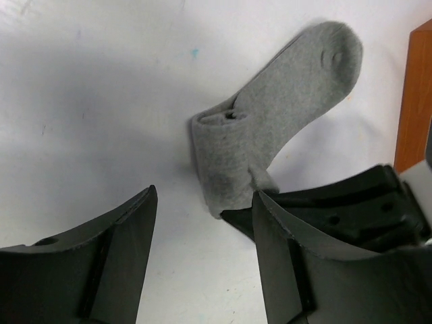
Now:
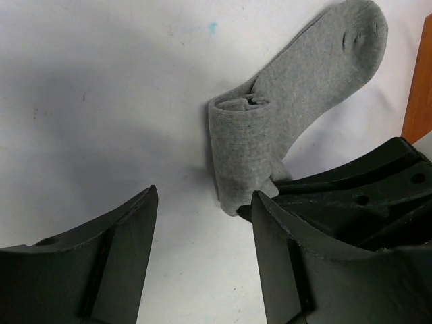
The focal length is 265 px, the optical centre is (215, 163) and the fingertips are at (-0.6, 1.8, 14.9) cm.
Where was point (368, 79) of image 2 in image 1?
[348, 92]
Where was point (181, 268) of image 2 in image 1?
[174, 267]
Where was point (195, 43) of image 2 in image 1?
[179, 67]
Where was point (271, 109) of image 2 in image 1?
[244, 123]
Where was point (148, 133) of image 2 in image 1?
[139, 144]
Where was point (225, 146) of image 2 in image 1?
[206, 155]
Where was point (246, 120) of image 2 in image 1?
[221, 133]
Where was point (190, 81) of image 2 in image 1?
[176, 99]
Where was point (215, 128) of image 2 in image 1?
[197, 140]
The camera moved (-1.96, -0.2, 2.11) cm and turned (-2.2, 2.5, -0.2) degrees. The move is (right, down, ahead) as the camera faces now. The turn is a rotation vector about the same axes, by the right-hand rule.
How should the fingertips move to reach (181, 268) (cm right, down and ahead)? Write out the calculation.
In image 1: (174, 267)
Lens distortion: small
With the camera's turn undone = (174, 267) rotated by (2.2, -2.5, 0.2) degrees = (162, 256)
Parallax in x = 162 - 181 = -19 px
Pixels from centre = 162 - 215 = -53 px
Depth = (focal length * move right - pixels from centre * move ahead) / parallax = (265 * (-1.96) - (-53) * 2.11) / (-19) = (-519.4 - (-111.83)) / (-19) = -407.57 / (-19) = 21.5 cm
Right of the camera = (x - centre x) * depth / focal length = (181 - 215) * 21.5 / 265 = -2.8 cm
Down from the camera = (y - centre y) * depth / focal length = (268 - 163) * 21.5 / 265 = 8.5 cm
From the fingertips = (right, down, depth) - fingertips = (-2.8, 8.5, 21.5) - (-0.6, 1.8, 14.9) = (-2.2, 6.7, 6.6) cm
If I closed now, would that point be between the fingertips? no
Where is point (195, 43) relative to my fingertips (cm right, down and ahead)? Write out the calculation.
In image 1: (179, 67)
Lens distortion: small
With the camera's turn undone = (179, 67) rotated by (2.2, -2.5, 0.2) degrees = (167, 54)
Parallax in x = 167 - 195 = -28 px
Pixels from centre = 167 - 215 = -48 px
Depth = (focal length * move right - pixels from centre * move ahead) / parallax = (265 * (-1.96) - (-48) * 2.11) / (-28) = (-519.4 - (-101.28)) / (-28) = -418.12 / (-28) = 14.9 cm
Right of the camera = (x - centre x) * depth / focal length = (195 - 215) * 14.9 / 265 = -1.1 cm
Down from the camera = (y - centre y) * depth / focal length = (43 - 163) * 14.9 / 265 = -6.7 cm
From the fingertips = (right, down, depth) - fingertips = (-1.1, -6.7, 14.9) - (-0.6, 1.8, 14.9) = (-0.5, -8.5, 0.0) cm
If I closed now, would that point be between the fingertips? no
